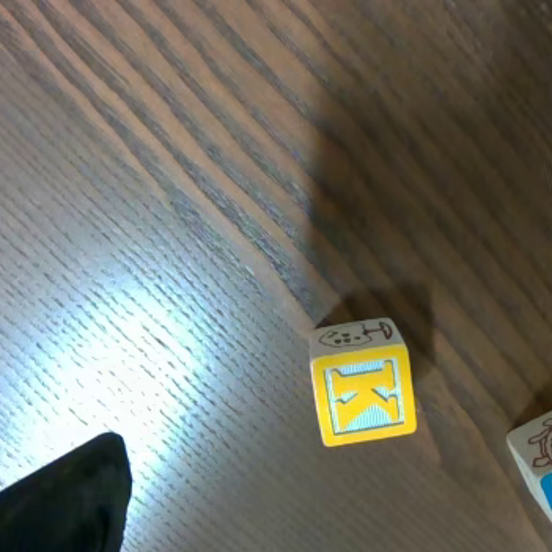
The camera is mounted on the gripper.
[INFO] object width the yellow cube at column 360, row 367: 3cm
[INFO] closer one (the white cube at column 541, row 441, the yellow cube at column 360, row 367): The yellow cube
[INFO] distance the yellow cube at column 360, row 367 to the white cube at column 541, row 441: 8cm
